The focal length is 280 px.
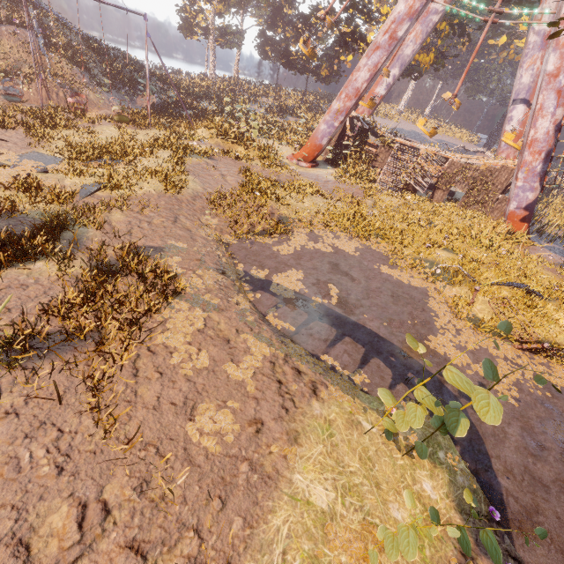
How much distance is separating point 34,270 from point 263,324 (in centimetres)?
540

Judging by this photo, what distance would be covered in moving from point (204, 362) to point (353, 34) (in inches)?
1224

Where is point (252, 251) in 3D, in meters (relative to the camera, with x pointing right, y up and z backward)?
(-1.09, 1.12, -10.38)

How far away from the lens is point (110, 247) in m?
7.78

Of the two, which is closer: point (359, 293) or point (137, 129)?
point (359, 293)

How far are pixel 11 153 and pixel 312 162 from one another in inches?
689

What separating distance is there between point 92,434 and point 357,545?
4.07 m

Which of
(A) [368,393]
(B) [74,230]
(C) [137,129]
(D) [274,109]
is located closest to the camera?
(A) [368,393]

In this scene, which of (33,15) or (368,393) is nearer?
(368,393)

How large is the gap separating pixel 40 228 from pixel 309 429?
26.7 ft

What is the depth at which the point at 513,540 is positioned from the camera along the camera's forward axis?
479 centimetres

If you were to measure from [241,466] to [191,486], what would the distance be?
741 mm

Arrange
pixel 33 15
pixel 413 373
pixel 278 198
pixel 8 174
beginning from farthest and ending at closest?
pixel 33 15 > pixel 278 198 > pixel 8 174 > pixel 413 373

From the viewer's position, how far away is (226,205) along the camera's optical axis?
40.4ft

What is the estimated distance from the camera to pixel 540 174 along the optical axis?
16297 mm

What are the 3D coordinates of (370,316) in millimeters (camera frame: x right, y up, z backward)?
(2792, -1097, -8891)

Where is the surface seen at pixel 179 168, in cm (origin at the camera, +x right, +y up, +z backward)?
(-455, 502, -1251)

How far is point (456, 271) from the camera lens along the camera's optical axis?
11945 millimetres

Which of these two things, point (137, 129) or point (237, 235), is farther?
point (137, 129)

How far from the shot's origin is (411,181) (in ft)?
64.3

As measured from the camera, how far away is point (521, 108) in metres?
20.7

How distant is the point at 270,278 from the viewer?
9250 millimetres

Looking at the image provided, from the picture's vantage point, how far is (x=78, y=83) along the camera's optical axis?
73.4ft
